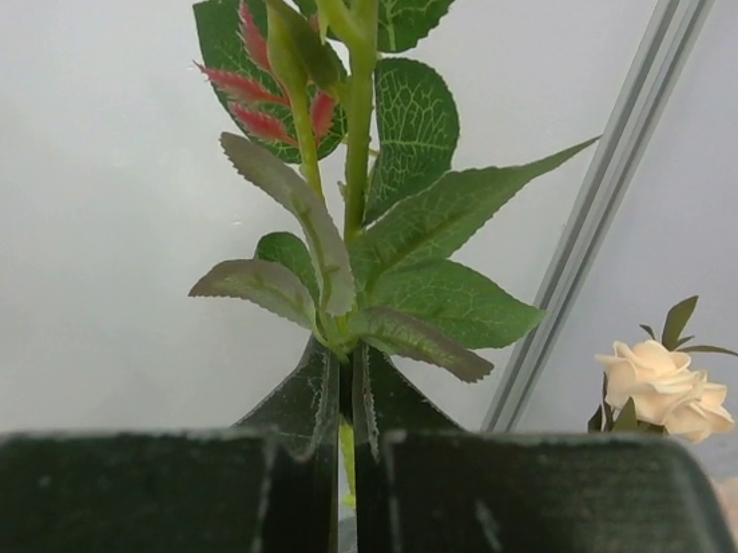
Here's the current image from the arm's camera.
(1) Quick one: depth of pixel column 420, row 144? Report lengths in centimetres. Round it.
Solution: About 12 centimetres
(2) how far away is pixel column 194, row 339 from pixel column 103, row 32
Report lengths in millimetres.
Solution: About 240 millimetres
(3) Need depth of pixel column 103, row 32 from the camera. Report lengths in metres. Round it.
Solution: About 0.29 metres
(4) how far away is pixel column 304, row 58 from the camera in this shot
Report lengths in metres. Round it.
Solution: About 0.11 metres
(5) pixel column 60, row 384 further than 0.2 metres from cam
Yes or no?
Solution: Yes
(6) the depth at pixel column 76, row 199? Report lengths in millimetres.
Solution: About 335 millimetres
